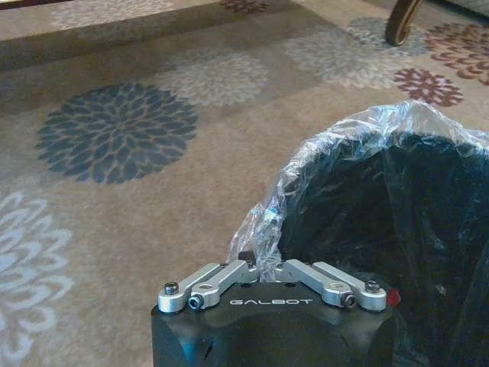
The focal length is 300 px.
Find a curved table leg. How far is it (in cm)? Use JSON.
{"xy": [398, 28], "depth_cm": 107.7}
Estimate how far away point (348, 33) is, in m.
1.180
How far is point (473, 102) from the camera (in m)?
0.928
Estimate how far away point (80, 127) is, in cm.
73.9
